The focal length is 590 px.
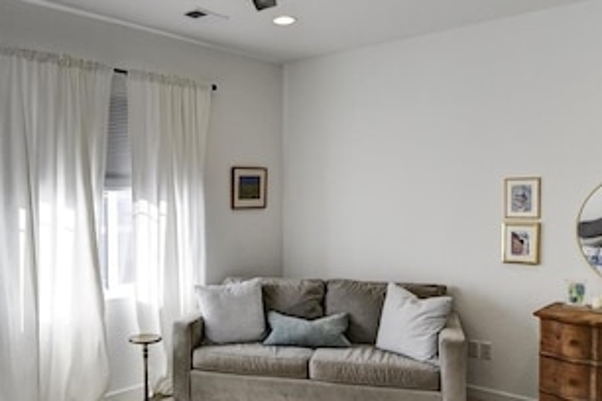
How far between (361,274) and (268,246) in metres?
0.89

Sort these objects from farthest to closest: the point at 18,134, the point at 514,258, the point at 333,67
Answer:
the point at 333,67, the point at 514,258, the point at 18,134

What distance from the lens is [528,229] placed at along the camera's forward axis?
4.31 m

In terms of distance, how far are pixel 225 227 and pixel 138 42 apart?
1629 mm

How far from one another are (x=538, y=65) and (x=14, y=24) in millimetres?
3446

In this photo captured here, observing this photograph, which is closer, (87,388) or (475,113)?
(87,388)

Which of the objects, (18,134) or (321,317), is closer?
(18,134)

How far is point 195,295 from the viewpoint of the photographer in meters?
4.60

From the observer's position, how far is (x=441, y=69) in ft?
15.4

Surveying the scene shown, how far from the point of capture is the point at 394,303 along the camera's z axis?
14.1ft

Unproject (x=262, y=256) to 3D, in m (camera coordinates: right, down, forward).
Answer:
(-0.36, 0.52, 5.36)

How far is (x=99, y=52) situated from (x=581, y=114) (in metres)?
3.26

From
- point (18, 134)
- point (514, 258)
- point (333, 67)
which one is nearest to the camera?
point (18, 134)

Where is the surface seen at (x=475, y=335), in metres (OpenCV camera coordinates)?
(1.29, 1.02, 4.54)

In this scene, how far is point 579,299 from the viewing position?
3985 mm

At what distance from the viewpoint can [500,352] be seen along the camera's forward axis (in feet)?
14.5

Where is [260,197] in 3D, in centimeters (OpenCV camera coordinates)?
(-38, -2, 533)

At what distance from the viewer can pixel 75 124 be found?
3798 mm

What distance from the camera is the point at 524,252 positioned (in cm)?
432

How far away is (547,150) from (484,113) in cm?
52

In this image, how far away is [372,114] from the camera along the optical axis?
506 centimetres

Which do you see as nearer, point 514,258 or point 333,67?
point 514,258

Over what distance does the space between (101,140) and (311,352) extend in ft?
6.76
